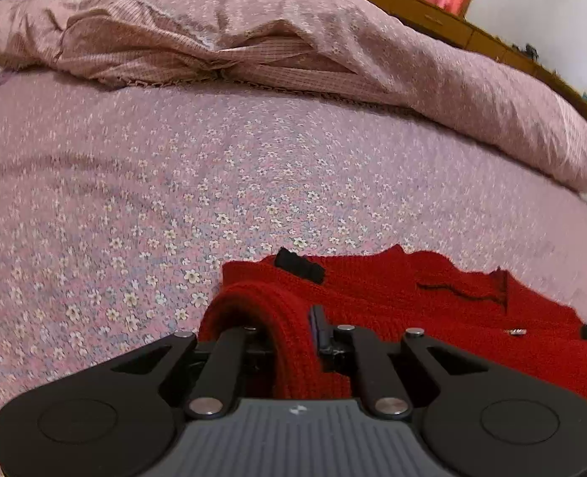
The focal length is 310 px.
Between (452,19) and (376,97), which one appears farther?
(452,19)

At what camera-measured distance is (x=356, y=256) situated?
26.3 centimetres

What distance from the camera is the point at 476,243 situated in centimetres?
33.7

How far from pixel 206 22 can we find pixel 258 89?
0.15 m

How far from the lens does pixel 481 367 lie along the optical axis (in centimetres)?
7.1

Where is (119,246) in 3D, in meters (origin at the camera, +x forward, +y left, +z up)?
(0.224, 0.139, -0.006)

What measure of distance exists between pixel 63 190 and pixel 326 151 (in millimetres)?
307

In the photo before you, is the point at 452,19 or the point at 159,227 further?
the point at 452,19

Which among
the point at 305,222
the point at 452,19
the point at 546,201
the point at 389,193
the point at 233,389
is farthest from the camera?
the point at 452,19

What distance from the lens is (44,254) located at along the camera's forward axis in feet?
0.65

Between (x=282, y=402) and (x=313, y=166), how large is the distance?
0.32 metres

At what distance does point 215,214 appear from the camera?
274mm

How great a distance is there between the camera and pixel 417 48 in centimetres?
43.1

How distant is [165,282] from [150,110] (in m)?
0.28

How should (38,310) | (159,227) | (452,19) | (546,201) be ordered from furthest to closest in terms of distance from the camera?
(452,19), (546,201), (159,227), (38,310)

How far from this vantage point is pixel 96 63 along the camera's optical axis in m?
0.38

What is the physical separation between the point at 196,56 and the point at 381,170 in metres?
0.33

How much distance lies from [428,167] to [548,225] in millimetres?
267

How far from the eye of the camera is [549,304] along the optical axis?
0.27 meters

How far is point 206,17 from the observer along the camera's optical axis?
0.40 m

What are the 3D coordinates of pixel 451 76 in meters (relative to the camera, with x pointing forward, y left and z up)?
(0.451, -0.278, 0.288)

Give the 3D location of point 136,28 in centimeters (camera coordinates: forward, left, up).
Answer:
(35.8, 24.4, 32.2)
